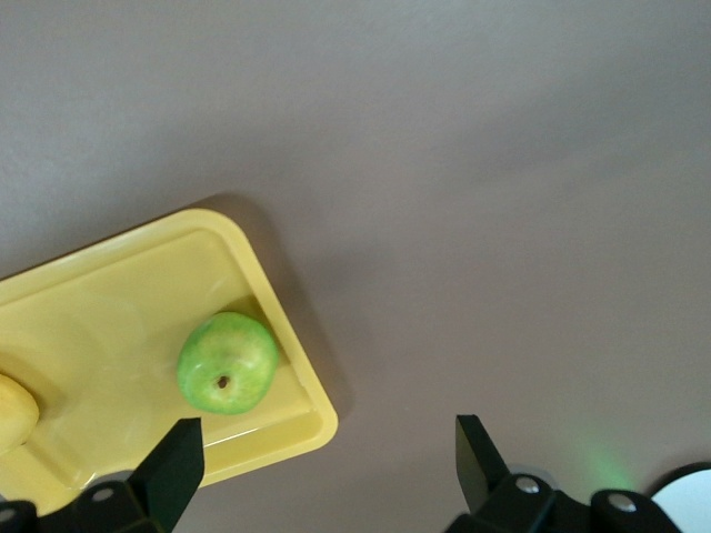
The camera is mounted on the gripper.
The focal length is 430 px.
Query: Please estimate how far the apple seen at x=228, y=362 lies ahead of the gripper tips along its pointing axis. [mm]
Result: 160 millimeters
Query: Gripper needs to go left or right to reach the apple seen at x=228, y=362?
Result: left
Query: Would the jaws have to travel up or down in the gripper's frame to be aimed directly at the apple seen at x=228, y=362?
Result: down
